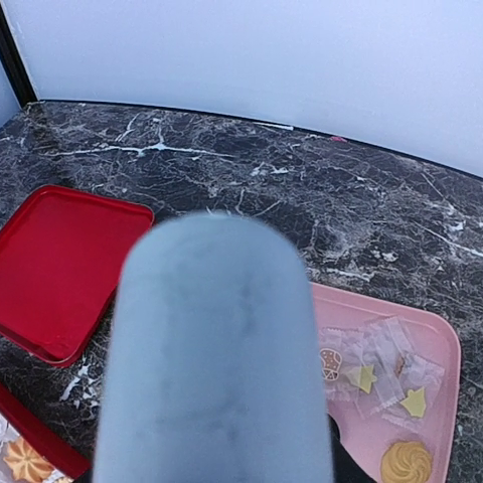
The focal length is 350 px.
- Measured horizontally, which side edge of the photo is a longer distance from the pink tray near 340,309: left or right?
= left
- To put the red lid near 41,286 at the image centre by sliding the object itself, should it move right or left?
= right
- Does the left side of the frame lie nearer to the red lid than the right side does?
= yes
